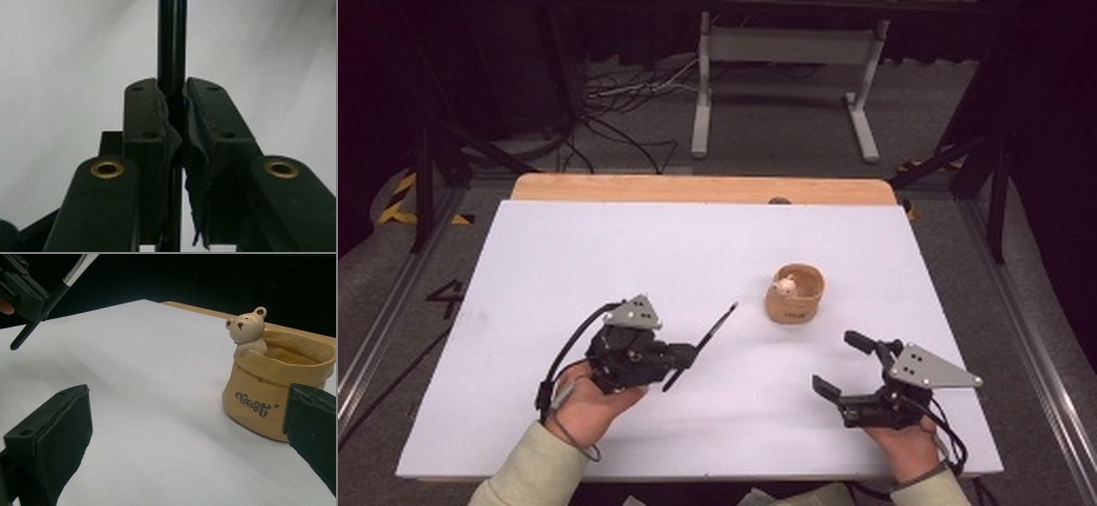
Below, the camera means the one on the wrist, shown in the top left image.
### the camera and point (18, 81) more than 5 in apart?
yes

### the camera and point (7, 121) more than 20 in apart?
no

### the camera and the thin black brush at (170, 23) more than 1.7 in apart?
yes

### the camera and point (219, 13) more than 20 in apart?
no

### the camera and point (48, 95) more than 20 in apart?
no

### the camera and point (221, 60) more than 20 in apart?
no

